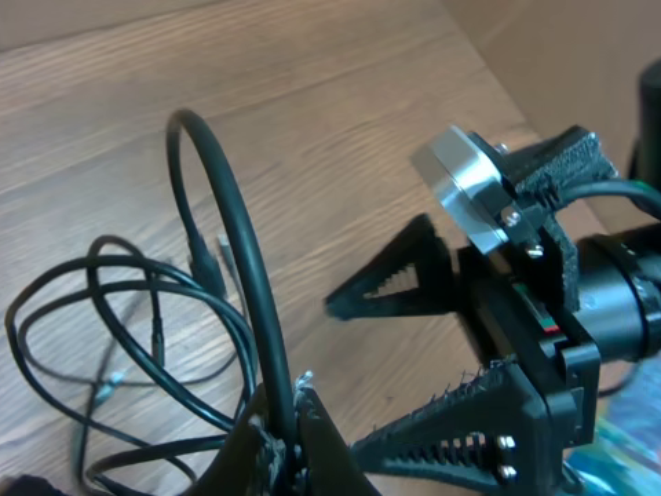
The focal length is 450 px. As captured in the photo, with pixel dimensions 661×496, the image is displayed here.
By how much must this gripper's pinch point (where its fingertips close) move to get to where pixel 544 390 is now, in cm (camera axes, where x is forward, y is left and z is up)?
(6.7, -8.3, -1.6)

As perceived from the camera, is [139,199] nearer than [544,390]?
No

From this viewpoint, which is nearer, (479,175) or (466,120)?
(479,175)

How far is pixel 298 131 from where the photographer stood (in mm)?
620

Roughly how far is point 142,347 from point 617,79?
79.0cm

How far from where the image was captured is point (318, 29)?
0.702m

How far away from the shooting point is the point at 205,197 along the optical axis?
52.8cm

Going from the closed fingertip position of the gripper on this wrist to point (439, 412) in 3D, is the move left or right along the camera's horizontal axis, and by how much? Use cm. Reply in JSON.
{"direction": "right", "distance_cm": 5.1}

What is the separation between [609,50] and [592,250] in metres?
0.671

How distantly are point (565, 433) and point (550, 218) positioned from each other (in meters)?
0.078

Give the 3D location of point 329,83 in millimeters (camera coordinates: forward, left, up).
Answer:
(675, 2, 247)

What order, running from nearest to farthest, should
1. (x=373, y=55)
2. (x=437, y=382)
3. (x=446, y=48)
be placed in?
(x=437, y=382), (x=373, y=55), (x=446, y=48)

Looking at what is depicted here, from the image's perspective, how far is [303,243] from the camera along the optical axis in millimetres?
567

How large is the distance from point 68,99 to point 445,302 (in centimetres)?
47.6

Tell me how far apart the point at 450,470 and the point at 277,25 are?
65.6 cm

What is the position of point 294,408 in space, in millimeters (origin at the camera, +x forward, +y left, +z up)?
(79, 7, -28)

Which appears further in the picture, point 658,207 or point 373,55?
point 373,55

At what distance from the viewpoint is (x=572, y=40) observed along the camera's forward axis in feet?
2.469

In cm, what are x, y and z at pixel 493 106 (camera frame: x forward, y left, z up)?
(82.9, -29.1, 25.4)

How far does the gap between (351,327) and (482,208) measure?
0.407 metres

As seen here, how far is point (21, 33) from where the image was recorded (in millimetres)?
476

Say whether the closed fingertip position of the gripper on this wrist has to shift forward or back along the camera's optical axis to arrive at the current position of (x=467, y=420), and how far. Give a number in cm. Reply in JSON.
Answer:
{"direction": "forward", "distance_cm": 7.6}

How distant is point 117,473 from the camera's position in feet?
1.311

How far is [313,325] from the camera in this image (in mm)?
536

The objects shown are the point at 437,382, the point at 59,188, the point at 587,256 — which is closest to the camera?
the point at 587,256

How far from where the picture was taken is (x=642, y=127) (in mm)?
197

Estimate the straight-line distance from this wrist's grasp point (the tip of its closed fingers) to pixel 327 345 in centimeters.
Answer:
44.8
